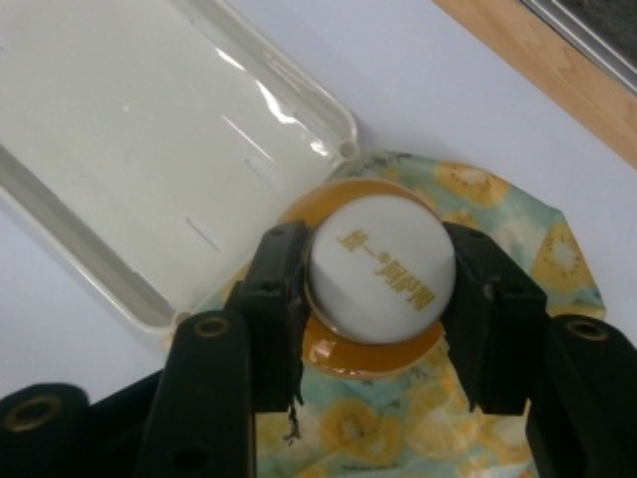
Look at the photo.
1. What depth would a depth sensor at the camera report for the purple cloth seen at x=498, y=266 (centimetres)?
I don't see any purple cloth in this image.
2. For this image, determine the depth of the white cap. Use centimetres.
From where the picture was taken, the white cap is about 9.1 cm away.
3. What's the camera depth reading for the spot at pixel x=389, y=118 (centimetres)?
Measured from the camera, the spot at pixel x=389, y=118 is 35.3 cm away.
